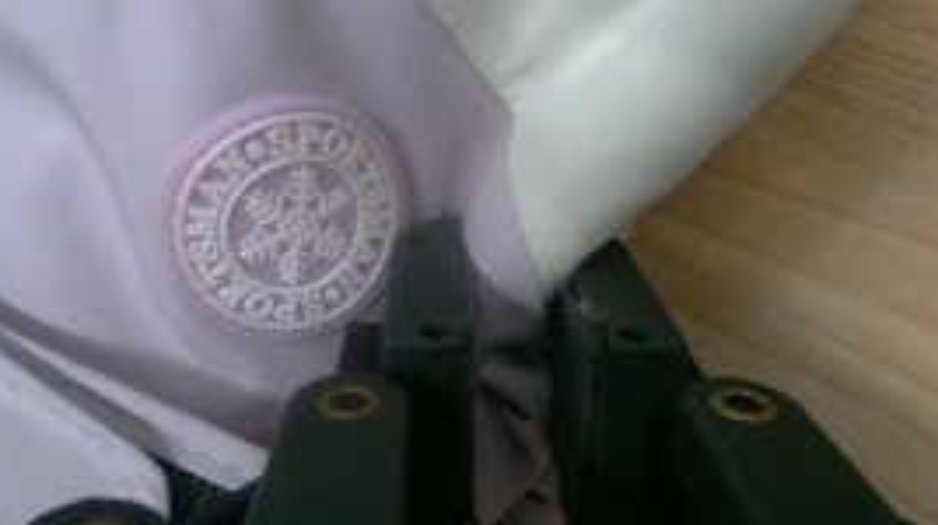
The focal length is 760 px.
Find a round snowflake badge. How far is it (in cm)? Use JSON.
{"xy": [288, 215], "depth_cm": 8.8}
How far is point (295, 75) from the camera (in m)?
0.085
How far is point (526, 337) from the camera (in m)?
0.094
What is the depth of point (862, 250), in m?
0.116
